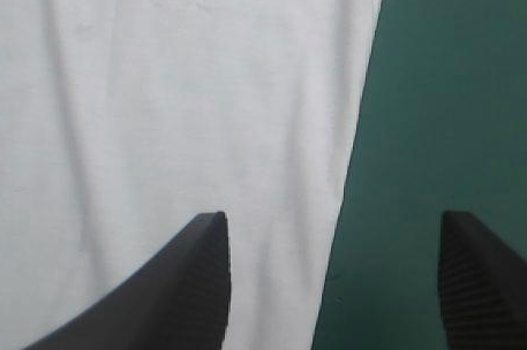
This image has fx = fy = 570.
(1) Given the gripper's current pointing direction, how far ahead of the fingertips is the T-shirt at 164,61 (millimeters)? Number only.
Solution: 197
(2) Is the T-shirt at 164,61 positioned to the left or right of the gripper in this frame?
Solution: left
